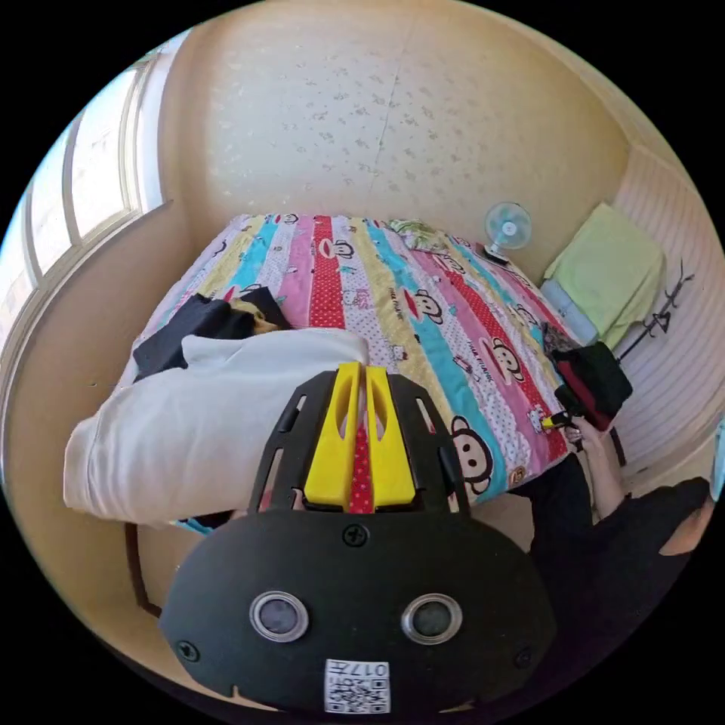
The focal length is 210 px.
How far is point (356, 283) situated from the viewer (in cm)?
82.6

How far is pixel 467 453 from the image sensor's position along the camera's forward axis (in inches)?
19.30

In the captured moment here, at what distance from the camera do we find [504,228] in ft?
3.964

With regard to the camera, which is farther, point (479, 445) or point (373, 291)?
point (373, 291)

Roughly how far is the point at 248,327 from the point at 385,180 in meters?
1.510

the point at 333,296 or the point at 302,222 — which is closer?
the point at 333,296

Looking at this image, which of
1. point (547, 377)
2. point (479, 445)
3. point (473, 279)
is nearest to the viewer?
point (479, 445)

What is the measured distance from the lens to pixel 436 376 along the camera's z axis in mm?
626

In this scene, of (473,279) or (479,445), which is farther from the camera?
(473,279)

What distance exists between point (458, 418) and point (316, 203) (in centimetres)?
162.0

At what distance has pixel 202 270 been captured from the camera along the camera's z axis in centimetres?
73.9

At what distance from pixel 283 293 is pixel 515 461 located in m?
0.953

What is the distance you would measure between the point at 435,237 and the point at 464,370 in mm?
1057

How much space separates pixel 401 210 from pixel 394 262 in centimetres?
75.8

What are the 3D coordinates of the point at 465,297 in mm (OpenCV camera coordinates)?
(495, -365, 962)

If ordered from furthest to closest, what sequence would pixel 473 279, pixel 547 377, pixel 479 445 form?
1. pixel 473 279
2. pixel 547 377
3. pixel 479 445

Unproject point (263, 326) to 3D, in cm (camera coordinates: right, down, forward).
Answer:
(-22.5, -9.4, 42.3)

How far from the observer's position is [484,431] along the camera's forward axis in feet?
1.763

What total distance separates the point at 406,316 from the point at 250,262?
760mm

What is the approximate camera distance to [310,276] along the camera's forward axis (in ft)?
2.664

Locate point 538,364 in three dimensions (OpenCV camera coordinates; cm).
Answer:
(77.9, -2.6, 77.5)

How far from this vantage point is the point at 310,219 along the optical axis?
1.210 metres

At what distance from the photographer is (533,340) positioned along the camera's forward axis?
0.880 meters
